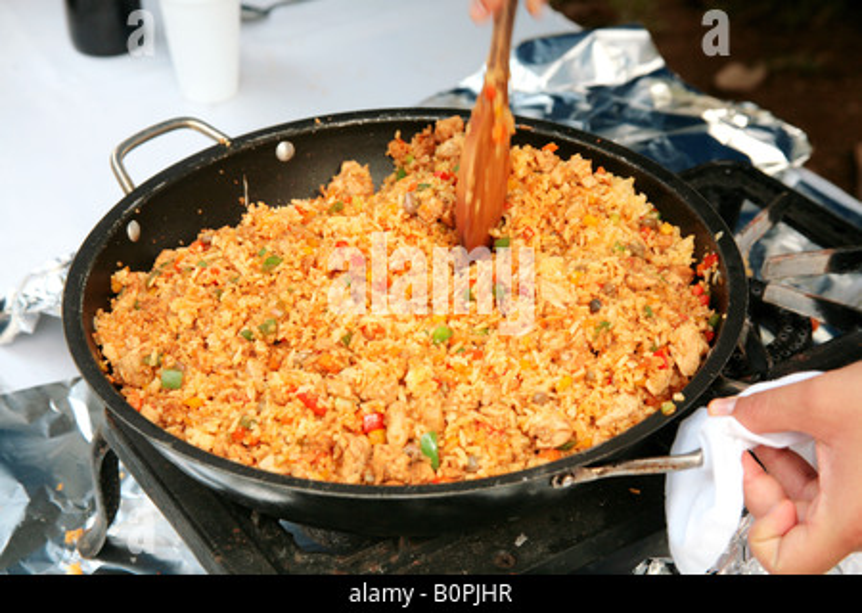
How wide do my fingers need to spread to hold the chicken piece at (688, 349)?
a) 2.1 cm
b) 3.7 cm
a
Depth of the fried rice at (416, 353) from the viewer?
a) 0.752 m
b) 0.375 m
a
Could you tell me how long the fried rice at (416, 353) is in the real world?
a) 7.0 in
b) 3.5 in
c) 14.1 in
c
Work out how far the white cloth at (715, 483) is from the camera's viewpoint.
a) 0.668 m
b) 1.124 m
a
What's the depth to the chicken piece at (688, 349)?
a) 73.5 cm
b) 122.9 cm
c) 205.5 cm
a
